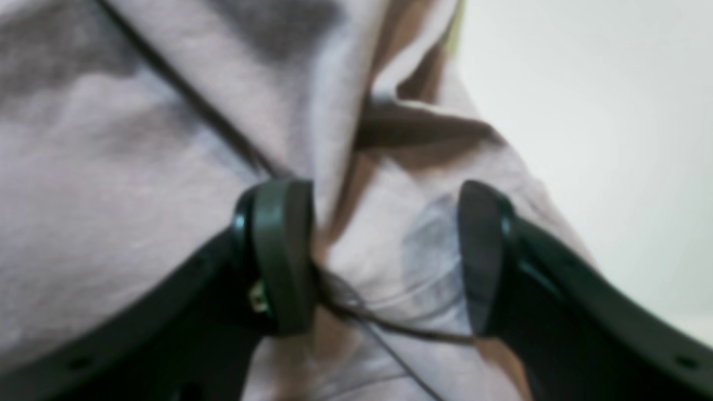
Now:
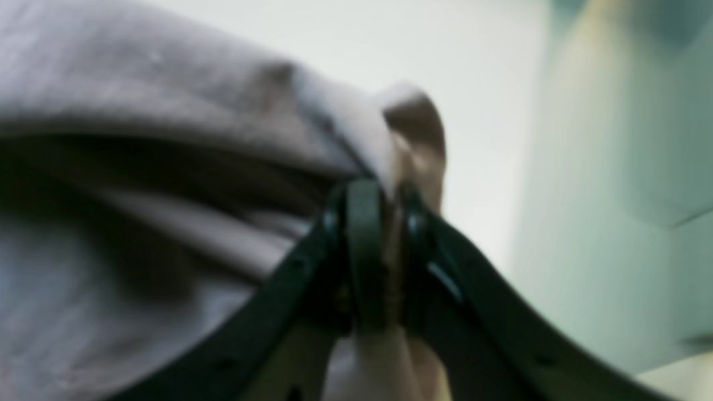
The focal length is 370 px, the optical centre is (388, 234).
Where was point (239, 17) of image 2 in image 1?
out of view
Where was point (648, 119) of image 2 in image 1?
out of view
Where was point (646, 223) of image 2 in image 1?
out of view
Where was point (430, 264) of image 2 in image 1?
on the gripper
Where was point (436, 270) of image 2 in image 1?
on the gripper
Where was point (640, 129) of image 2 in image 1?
out of view
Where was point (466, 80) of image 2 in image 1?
out of view
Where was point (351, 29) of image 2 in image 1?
out of view
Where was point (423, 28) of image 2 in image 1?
out of view
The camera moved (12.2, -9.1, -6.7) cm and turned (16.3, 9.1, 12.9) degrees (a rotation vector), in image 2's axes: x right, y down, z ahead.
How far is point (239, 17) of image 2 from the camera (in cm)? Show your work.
Match in image 1: out of view, so can't triangulate
Depth ≈ 30.3 cm
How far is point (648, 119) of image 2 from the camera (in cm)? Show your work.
Match in image 1: out of view, so can't triangulate
Depth ≈ 34.8 cm
